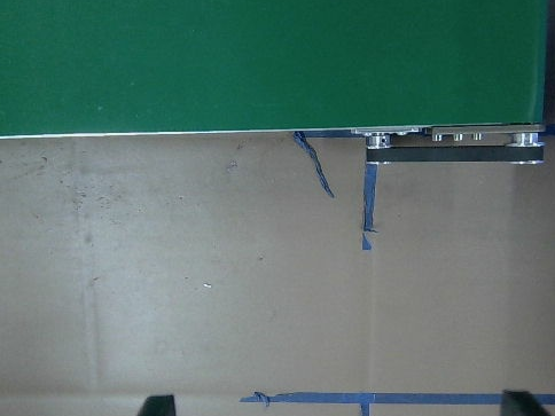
Along the viewing direction, how far away is the spot at pixel (226, 178)? Use a full sentence.
The spot at pixel (226, 178) lies at roughly 45.8 cm from the camera.
Which one is less deep in the scene, the spot at pixel (421, 323) or the spot at pixel (235, 45)? Use a full sentence.
Out of the spot at pixel (421, 323) and the spot at pixel (235, 45), closest to the camera is the spot at pixel (235, 45).
Does the spot at pixel (349, 146) lie farther from the camera than the spot at pixel (270, 83)? (yes/no)
yes
Tell me the distance from the viewpoint to the spot at pixel (171, 185). Use a full sentence.
Relative to the camera, the spot at pixel (171, 185) sits at a depth of 46.2 cm.
